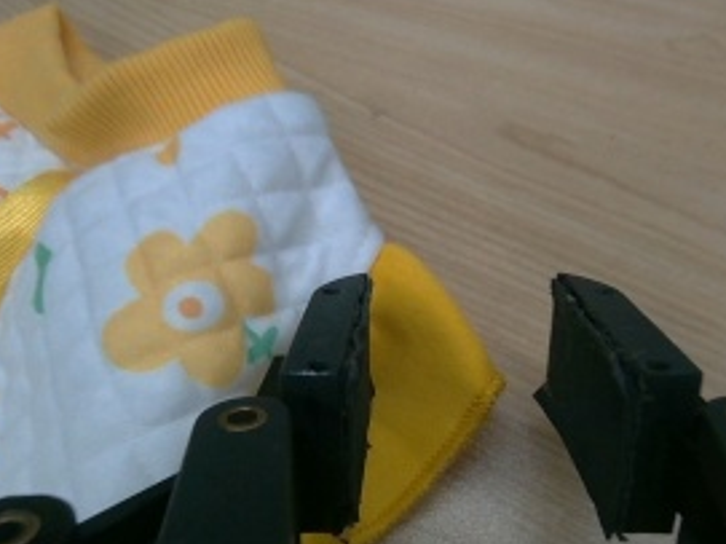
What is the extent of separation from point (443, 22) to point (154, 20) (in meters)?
0.097

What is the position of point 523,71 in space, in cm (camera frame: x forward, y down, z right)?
(16.6, -5.8, 4.7)

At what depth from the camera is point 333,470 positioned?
71 millimetres

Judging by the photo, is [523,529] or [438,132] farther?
[438,132]

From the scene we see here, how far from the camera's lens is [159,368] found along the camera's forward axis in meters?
0.085

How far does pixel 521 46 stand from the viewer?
172 millimetres

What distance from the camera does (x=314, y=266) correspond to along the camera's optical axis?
0.091 m

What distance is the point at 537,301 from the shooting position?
126 mm

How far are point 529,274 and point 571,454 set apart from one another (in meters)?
0.043

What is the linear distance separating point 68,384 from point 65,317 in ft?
0.037

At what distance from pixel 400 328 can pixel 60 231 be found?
5.7 centimetres

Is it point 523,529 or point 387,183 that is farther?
point 387,183

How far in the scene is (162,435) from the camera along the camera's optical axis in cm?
7.6

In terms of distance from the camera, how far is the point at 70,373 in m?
0.085

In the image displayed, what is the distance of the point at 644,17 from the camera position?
0.172 m

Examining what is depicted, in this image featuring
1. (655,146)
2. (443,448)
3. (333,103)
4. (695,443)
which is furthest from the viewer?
(333,103)

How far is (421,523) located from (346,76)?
0.126m

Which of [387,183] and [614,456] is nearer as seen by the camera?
[614,456]

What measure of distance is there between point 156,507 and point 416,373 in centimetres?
4.0

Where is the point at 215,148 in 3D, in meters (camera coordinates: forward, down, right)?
(0.109, -0.022, -0.026)

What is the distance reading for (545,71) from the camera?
0.541 feet

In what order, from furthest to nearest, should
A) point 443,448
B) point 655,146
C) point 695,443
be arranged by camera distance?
1. point 655,146
2. point 443,448
3. point 695,443

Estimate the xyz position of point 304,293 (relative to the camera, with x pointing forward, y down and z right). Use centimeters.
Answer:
(8.9, 0.3, -0.9)
